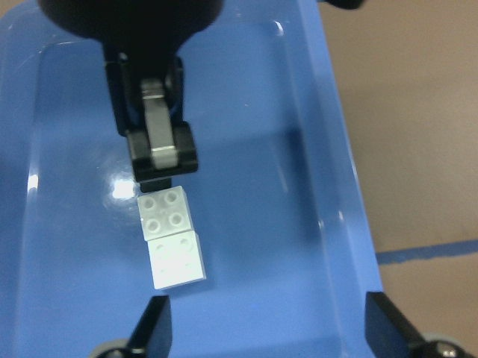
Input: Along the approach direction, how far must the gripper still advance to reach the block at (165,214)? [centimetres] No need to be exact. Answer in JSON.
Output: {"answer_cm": 7}
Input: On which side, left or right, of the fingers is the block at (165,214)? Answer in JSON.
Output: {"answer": "left"}
